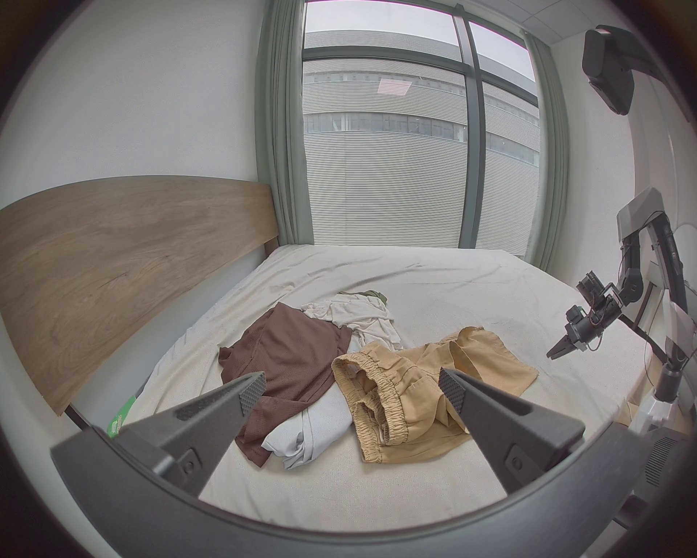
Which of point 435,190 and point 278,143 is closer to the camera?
point 278,143

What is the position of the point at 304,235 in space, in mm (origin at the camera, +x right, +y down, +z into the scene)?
(-337, -336, 1404)

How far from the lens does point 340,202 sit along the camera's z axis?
4.648 ft

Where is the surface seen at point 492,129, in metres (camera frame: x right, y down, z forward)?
(1.204, -1.252, 1.061)

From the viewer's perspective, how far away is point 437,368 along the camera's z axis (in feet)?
1.020

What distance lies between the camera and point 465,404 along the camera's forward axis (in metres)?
0.067

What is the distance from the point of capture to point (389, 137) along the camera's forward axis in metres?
1.231

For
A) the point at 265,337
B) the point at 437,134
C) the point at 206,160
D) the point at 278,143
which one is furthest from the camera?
the point at 437,134

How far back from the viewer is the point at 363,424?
0.267 m

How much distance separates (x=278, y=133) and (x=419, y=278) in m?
1.290

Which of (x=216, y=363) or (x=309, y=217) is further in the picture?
(x=309, y=217)

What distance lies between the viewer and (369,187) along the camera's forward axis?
1.382 metres

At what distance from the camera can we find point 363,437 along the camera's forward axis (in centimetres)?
24.9

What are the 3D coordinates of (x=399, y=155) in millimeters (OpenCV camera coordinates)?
(398, -969, 1286)

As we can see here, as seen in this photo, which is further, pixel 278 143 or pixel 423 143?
pixel 423 143

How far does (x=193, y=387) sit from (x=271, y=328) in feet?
0.754

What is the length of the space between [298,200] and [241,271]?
65.6 cm

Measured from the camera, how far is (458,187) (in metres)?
1.380

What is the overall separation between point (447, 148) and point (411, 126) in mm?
350

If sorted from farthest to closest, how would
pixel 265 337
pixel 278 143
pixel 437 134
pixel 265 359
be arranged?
pixel 437 134, pixel 278 143, pixel 265 337, pixel 265 359

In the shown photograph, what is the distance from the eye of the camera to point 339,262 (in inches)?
41.13

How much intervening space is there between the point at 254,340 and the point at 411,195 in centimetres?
149.3

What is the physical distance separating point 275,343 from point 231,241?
2.085 feet
